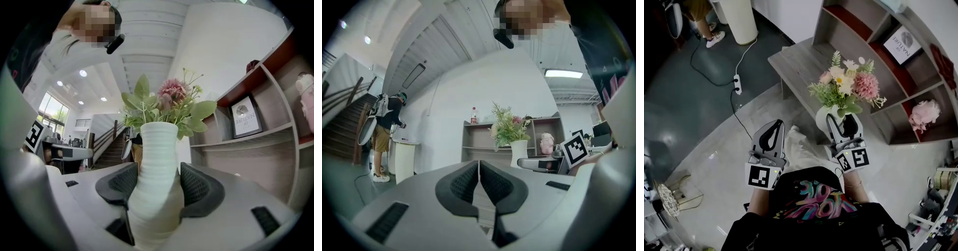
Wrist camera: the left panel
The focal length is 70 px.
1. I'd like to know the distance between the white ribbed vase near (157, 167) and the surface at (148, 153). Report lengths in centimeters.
About 2.0 cm apart.
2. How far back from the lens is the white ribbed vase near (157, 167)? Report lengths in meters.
The depth is 0.078 m.
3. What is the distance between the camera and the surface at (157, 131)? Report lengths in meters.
It's about 0.087 m away.
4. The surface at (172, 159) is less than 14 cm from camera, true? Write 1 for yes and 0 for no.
1
